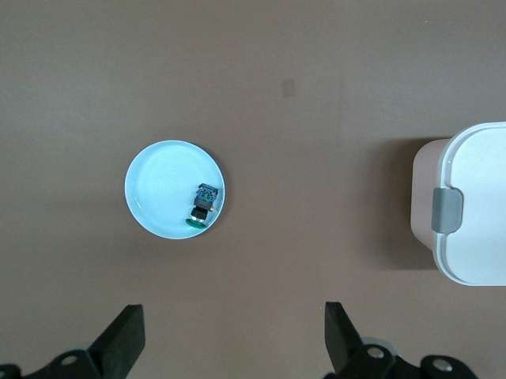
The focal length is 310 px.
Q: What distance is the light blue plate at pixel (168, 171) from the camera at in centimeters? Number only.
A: 56.9
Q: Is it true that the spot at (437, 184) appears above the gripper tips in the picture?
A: yes
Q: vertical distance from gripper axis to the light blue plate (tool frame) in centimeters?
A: 6.6 up
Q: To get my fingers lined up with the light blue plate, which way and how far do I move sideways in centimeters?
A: 15.3 left
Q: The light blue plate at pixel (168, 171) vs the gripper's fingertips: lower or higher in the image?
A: higher
